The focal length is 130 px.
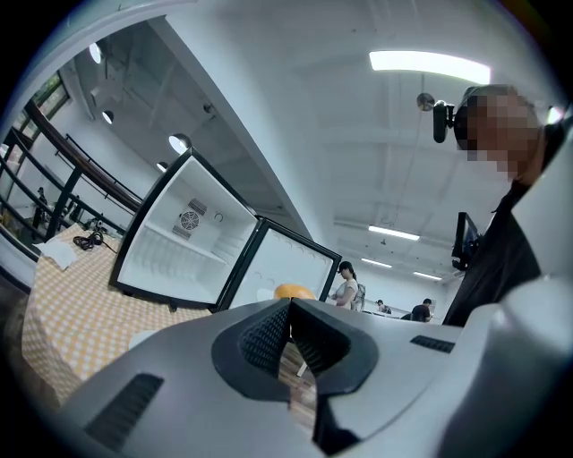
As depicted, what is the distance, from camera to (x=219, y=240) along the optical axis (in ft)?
2.150

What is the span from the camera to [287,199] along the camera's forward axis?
7.264ft

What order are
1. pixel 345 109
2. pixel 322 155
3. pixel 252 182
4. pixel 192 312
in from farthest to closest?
pixel 252 182 > pixel 322 155 > pixel 345 109 > pixel 192 312

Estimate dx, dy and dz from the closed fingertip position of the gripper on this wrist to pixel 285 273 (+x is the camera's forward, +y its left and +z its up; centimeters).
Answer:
(46.1, 2.4, -13.5)

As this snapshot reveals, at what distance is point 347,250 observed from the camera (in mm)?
5811

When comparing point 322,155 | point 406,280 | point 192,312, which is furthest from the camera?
point 406,280

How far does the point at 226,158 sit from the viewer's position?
2.807m

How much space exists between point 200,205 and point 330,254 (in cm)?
66.3

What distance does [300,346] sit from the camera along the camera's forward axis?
86mm

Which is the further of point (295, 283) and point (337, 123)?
point (337, 123)

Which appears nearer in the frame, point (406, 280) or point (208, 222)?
point (208, 222)

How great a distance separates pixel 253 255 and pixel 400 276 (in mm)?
6782

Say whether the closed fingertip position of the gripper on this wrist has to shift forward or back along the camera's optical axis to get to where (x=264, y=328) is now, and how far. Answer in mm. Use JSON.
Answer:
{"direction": "back", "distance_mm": 38}

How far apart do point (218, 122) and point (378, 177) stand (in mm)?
3457

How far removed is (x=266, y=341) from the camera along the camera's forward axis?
7.2 cm

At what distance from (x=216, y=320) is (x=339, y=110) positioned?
9.511 feet

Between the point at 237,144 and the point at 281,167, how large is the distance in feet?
4.447

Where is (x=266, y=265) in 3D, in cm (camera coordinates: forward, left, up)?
(56.4, 9.6, -15.1)

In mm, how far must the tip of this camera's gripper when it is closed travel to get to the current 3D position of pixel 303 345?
43

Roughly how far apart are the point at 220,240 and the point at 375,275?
6.516 meters

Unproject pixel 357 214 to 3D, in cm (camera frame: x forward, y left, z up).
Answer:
(381.6, -208.3, 48.4)

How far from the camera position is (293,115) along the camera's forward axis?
69.97 inches

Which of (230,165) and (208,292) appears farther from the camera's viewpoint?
(230,165)

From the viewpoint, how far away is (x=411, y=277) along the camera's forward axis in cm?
446.8

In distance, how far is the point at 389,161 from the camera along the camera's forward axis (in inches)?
84.10

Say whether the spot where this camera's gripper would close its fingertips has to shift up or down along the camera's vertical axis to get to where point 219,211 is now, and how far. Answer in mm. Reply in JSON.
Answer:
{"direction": "up", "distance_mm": 151}

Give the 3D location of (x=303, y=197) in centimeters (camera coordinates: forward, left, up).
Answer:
(255.5, -29.3, 63.8)
